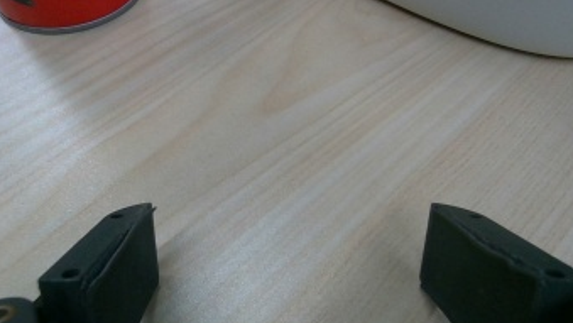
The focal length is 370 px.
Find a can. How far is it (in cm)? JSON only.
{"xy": [49, 16], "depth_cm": 15.0}
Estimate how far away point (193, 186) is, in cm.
12.1
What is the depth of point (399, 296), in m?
0.104
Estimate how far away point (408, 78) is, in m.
0.147
